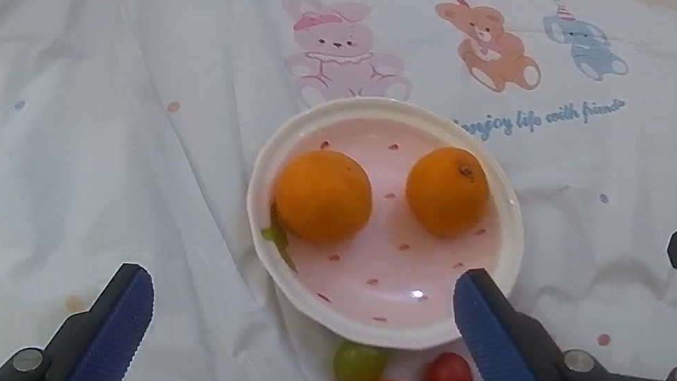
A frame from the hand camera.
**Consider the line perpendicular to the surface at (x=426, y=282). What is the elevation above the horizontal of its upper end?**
78 degrees

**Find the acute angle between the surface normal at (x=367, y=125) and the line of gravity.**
36 degrees

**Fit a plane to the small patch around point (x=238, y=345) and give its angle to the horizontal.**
0 degrees

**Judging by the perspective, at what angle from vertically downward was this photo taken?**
32 degrees

